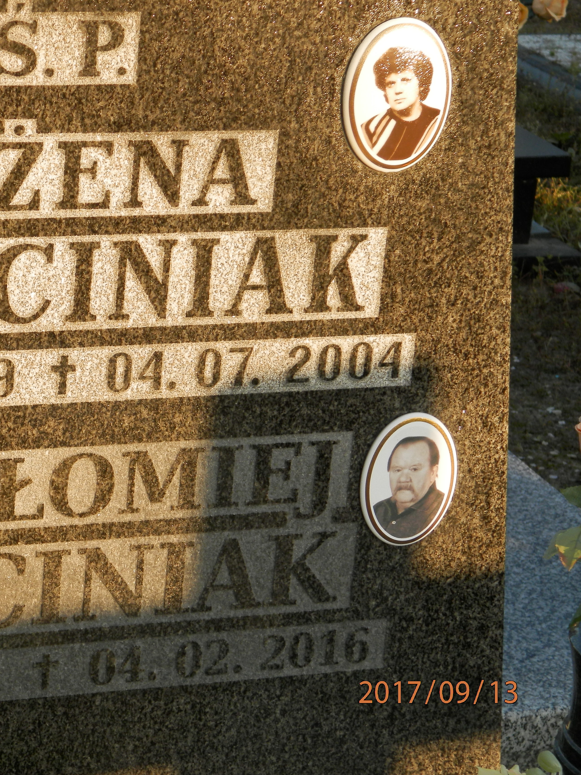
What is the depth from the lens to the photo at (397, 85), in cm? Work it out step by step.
Opposite edges: (399, 17), (398, 171)
Real size across the view ≈ 11.7 cm
Size in pixels = √((399 − 398)² + (171 − 17)²) = 154 px
Focal length ≈ 2450 px
Distance from the camera = focal length × real size / size in pixels = 2450 × 11.7 / 154 = 186.1 cm
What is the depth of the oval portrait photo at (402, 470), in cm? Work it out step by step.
Opposite edges: (409, 412), (409, 544)
Real size across the view ≈ 10.6 cm
Size in pixels = 544 − 412 = 132 px
Distance from the camera = focal length × real size / size in pixels = 2450 × 10.6 / 132 = 196.7 cm
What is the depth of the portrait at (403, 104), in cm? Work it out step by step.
Opposite edges: (398, 17), (398, 171)
Real size across the view ≈ 11.6 cm
Size in pixels = 171 − 17 = 154 px
Distance from the camera = focal length × real size / size in pixels = 2450 × 11.6 / 154 = 184.5 cm
